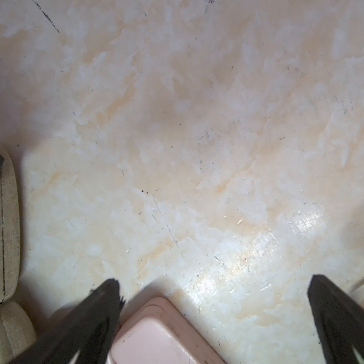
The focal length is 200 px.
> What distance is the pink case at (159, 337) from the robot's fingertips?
~6.0 in
